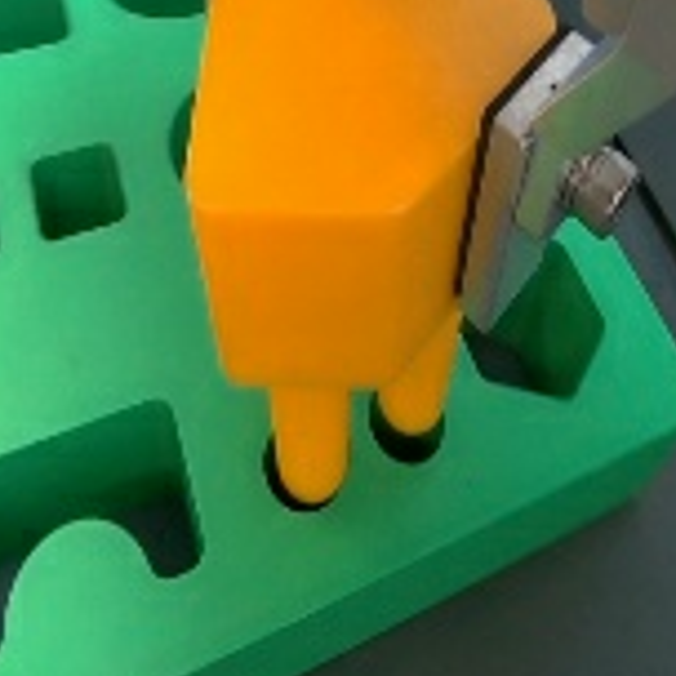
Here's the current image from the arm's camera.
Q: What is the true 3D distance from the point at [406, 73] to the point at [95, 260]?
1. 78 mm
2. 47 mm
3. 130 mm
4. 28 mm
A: 3.
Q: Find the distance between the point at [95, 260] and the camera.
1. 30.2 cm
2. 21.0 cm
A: 2.
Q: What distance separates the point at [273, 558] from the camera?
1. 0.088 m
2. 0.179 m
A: 2.
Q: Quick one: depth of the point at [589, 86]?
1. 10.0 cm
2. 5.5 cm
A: 1.
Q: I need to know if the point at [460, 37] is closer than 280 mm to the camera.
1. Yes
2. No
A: 1.
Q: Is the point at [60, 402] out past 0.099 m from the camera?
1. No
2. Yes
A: 2.
